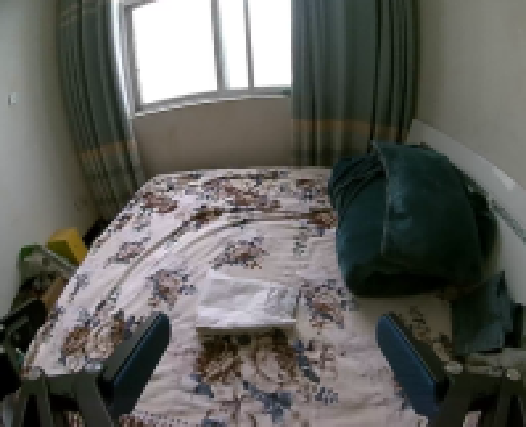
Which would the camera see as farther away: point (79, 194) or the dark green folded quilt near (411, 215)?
Point (79, 194)

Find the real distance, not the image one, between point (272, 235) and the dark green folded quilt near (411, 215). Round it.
About 0.6 m

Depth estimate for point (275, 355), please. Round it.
About 0.6 m

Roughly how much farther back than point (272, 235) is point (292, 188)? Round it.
About 0.3 m

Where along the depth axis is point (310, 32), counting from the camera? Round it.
About 1.3 m

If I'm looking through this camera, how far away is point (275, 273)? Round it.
About 0.9 m

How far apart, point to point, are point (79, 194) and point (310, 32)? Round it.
About 2.4 m

